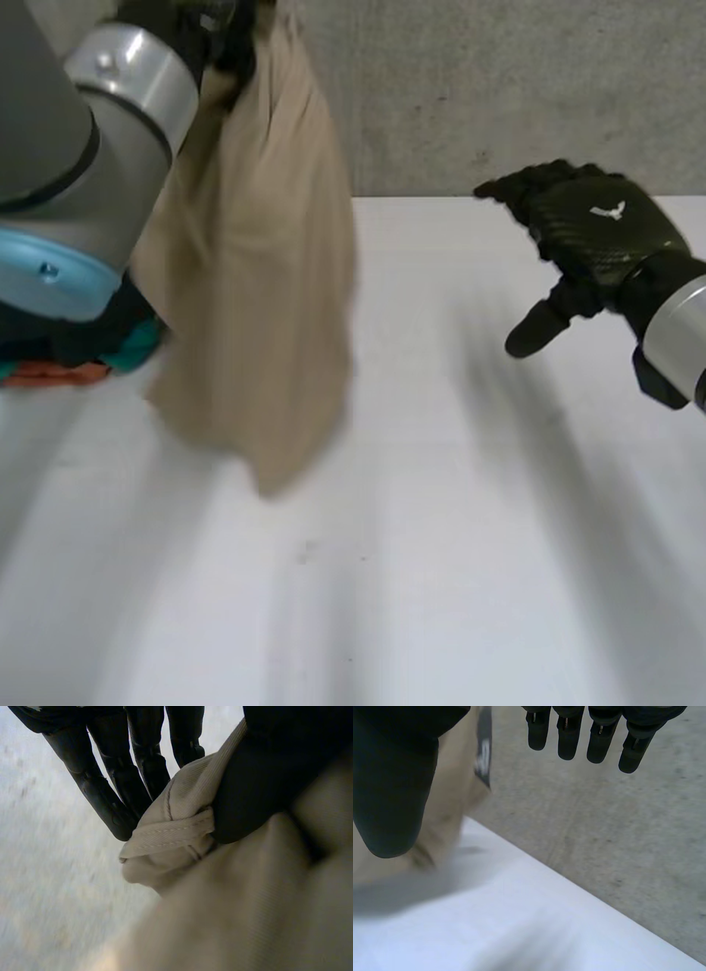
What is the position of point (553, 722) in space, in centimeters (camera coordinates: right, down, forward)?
(8.3, -36.0, 68.1)

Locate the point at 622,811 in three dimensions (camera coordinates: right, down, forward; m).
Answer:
(0.265, -0.071, 0.606)

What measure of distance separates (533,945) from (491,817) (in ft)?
1.845

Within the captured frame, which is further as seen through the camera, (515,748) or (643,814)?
(515,748)

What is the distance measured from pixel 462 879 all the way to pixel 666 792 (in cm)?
54.2

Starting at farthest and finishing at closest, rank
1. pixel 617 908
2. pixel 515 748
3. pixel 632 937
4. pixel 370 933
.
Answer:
pixel 515 748
pixel 617 908
pixel 632 937
pixel 370 933

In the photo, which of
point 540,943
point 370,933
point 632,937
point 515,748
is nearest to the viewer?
point 370,933

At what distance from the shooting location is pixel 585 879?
0.669 m

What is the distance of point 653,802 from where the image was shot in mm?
566

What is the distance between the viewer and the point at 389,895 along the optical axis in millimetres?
358

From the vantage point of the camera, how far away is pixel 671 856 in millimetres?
552

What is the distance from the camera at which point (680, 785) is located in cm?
53.3

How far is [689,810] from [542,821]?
0.403 meters

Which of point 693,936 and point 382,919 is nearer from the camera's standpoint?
point 382,919

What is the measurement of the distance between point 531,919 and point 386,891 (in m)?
0.264

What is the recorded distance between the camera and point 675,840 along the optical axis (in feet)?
1.790

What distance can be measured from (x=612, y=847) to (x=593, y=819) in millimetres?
96

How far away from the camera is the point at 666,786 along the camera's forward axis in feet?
1.800

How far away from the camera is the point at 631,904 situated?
60.6cm

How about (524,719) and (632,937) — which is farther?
(524,719)

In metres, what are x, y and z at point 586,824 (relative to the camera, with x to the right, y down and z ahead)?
(0.179, -0.036, 0.660)

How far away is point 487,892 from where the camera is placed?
46.2 centimetres

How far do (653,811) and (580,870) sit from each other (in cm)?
26.0
